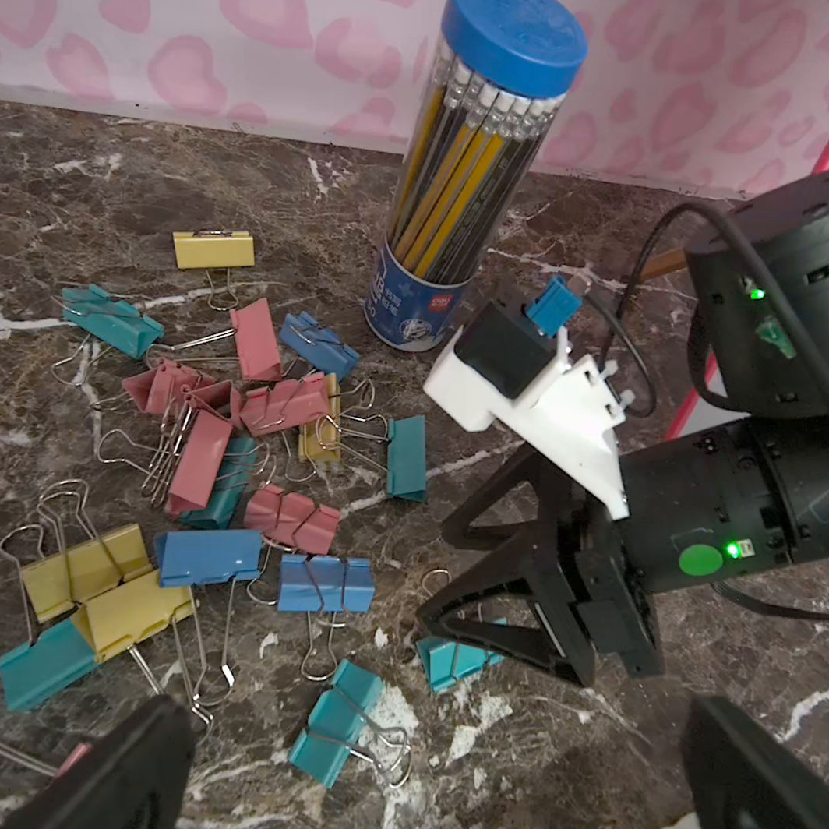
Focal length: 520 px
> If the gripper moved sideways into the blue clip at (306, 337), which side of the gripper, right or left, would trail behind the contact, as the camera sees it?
Right
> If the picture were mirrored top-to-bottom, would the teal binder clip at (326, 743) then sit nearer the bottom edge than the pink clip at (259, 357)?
No
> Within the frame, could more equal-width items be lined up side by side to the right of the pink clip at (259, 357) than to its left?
Yes
